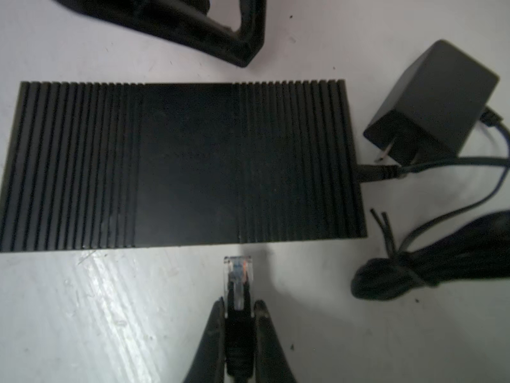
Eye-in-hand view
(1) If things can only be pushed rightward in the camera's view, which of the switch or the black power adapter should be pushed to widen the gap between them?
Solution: the black power adapter
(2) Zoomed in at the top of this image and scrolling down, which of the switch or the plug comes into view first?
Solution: the switch
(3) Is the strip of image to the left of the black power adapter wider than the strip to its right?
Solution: yes
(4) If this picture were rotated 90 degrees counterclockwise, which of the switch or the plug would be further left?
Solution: the switch
